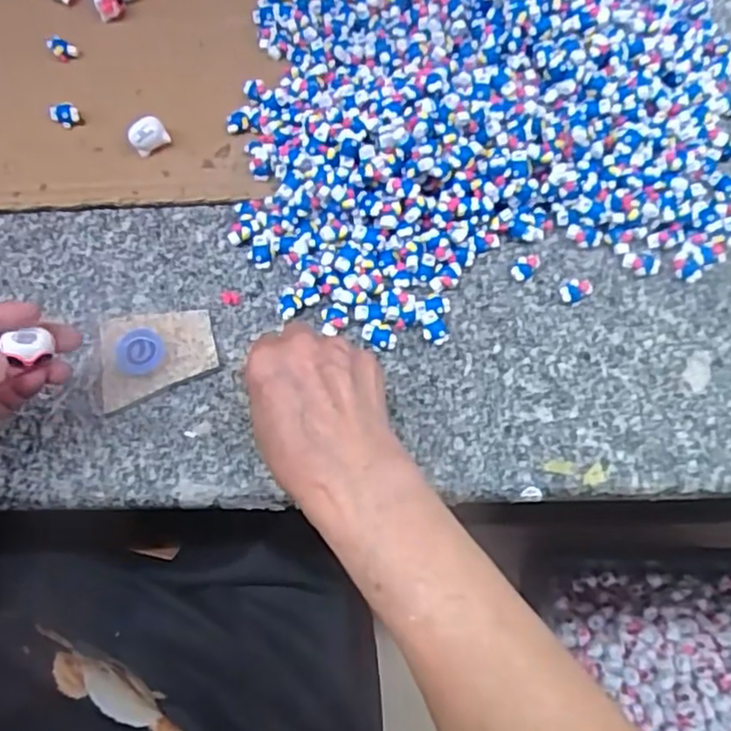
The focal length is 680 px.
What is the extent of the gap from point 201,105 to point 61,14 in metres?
0.163

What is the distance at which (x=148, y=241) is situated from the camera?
478 millimetres

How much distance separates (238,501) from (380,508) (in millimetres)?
140

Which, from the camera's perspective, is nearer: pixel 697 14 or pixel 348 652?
pixel 348 652

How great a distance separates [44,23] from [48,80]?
70 mm

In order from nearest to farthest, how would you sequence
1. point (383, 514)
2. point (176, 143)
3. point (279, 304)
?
point (383, 514) < point (279, 304) < point (176, 143)

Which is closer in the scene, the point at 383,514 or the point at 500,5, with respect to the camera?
the point at 383,514

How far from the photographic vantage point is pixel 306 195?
18.27 inches

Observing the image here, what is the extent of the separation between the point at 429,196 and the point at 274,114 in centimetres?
13.8

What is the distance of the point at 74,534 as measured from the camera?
507mm

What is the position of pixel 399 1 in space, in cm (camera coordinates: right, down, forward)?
(2.6, -27.8, 52.3)

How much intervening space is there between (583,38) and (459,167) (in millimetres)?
130

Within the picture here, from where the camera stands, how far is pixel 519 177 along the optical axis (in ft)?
1.497

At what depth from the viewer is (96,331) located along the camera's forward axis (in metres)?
0.446

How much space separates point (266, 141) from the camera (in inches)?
19.33

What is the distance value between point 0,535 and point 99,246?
0.745ft

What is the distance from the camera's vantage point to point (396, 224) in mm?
452

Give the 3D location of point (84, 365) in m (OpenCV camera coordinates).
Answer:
(-0.184, 0.000, 0.440)

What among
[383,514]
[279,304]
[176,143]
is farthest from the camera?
[176,143]

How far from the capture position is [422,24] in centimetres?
51.8

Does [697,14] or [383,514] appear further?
[697,14]

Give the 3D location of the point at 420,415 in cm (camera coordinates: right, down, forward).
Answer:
(3.4, 3.1, 42.7)

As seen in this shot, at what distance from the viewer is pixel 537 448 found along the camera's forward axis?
0.419 meters
